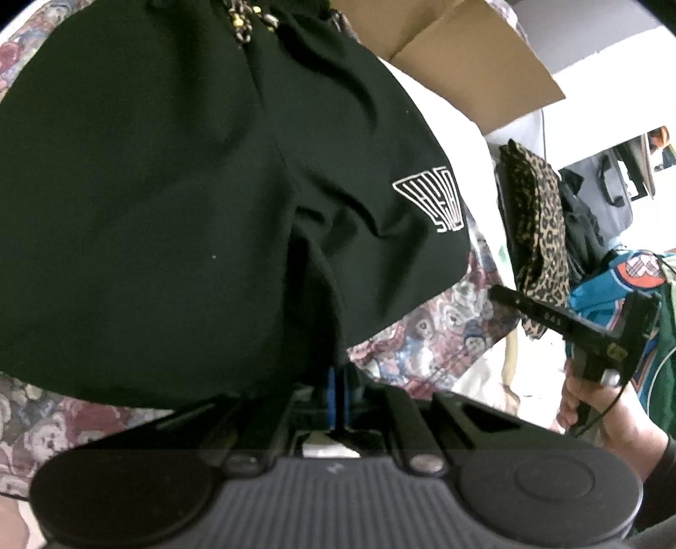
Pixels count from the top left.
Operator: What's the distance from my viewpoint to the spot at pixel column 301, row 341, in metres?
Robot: ~0.190 metres
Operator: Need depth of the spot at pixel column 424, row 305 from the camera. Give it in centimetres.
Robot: ~27.6 centimetres
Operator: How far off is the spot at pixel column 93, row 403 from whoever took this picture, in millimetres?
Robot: ~126 millimetres
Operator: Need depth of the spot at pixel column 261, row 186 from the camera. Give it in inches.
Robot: ~7.4 inches
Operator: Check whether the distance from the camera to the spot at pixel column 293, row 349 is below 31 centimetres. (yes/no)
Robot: yes
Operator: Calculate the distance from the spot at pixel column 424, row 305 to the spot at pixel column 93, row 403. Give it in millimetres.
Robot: ~267 millimetres
